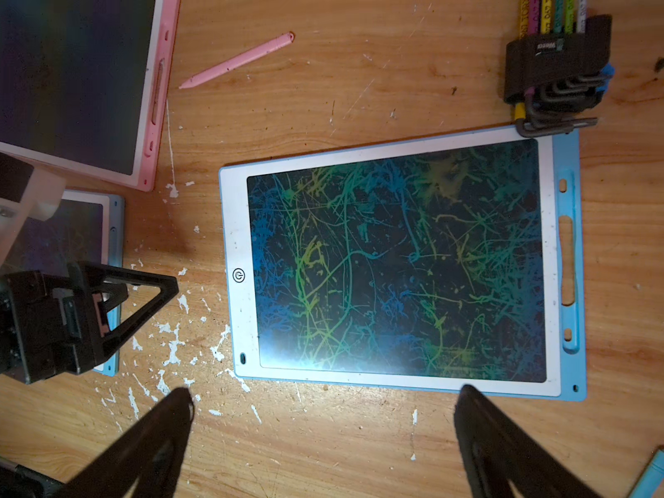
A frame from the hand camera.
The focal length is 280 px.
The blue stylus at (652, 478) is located 26 cm from the end effector's fingertips.
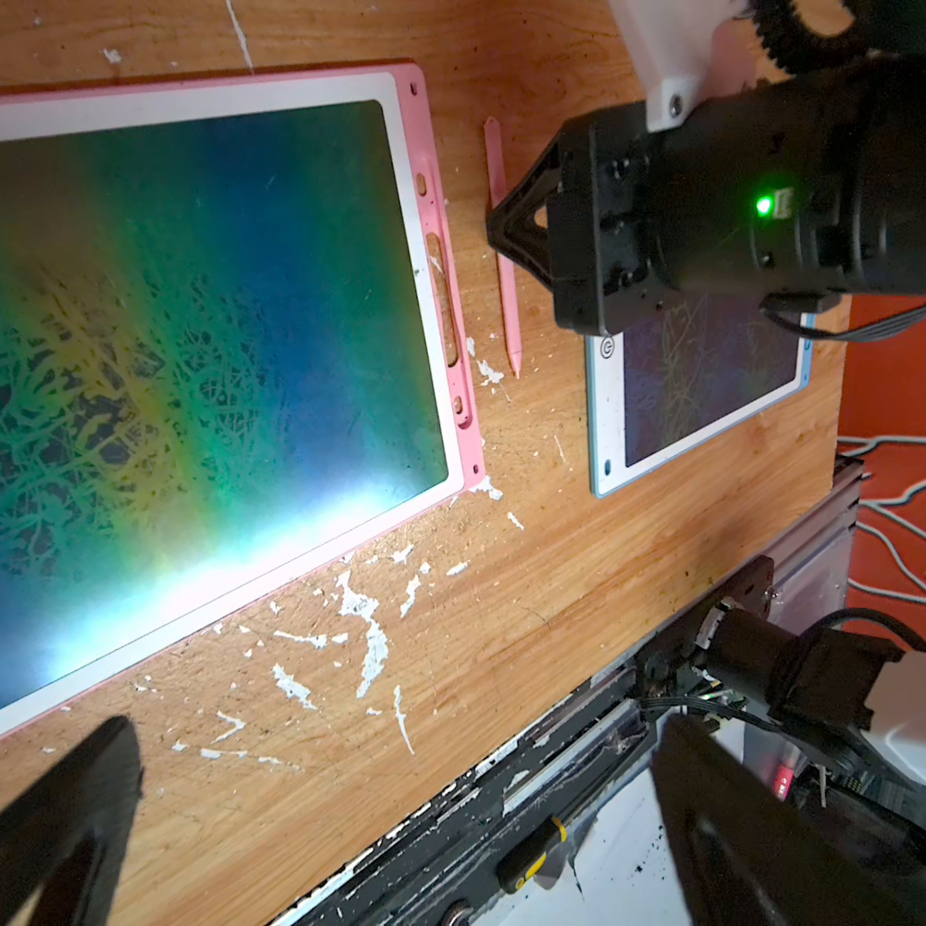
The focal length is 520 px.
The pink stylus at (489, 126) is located 26 cm from the end effector's fingertips.
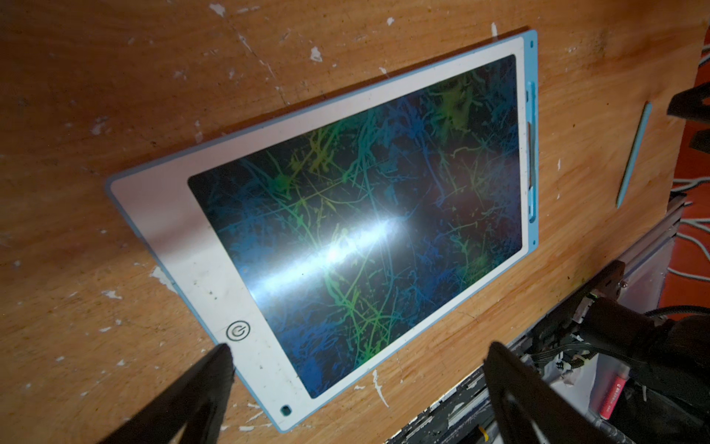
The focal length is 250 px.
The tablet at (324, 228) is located 8 cm from the end effector's fingertips.
